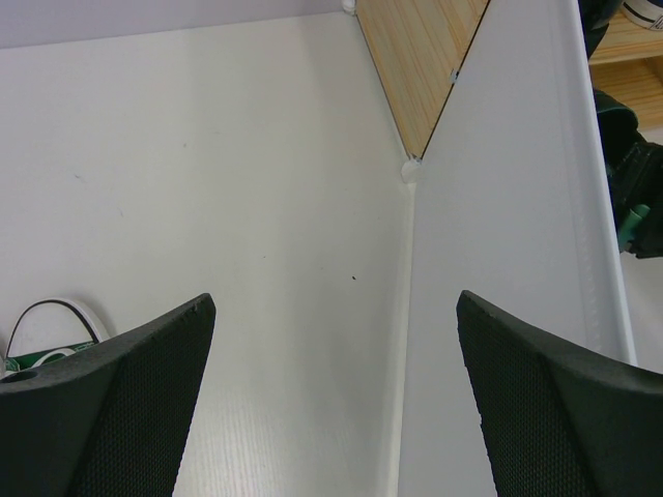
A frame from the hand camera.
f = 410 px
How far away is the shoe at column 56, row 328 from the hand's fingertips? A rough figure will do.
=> About 35 cm straight-line.
